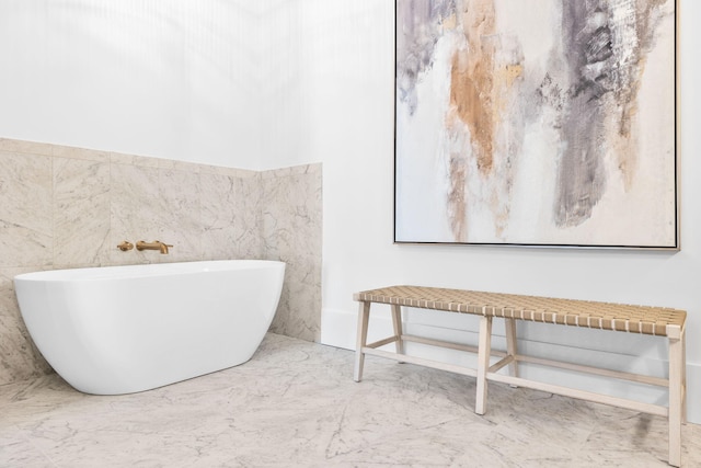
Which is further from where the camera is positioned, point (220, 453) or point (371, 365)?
point (371, 365)

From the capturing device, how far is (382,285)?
2.64 metres

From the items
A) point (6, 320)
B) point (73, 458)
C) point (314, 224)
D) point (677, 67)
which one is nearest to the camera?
point (73, 458)

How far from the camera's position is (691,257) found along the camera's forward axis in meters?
1.72

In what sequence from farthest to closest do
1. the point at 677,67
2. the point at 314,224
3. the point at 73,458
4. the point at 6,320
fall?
the point at 314,224
the point at 6,320
the point at 677,67
the point at 73,458

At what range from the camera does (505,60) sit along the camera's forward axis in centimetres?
212

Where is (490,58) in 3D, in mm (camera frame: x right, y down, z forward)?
(654, -820, 2174)

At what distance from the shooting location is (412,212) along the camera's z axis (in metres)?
2.45

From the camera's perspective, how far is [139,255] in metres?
2.66

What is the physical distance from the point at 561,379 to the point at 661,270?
61 centimetres

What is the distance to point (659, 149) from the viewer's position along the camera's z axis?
1.75 meters

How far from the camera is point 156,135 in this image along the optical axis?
109 inches

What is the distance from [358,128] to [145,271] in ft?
4.76

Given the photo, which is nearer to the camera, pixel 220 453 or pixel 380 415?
pixel 220 453

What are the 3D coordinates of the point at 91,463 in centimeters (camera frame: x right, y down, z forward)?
(-78, 69, 141)

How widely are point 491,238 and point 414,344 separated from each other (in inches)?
28.2

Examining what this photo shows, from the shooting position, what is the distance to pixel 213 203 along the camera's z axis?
9.97 ft

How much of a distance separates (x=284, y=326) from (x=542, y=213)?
183 cm

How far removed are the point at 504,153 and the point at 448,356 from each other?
3.38 ft

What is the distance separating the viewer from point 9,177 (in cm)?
218

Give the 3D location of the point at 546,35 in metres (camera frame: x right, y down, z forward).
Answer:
(0.85, -0.86, 2.01)

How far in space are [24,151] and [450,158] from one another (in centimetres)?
207

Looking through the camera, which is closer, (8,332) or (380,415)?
(380,415)
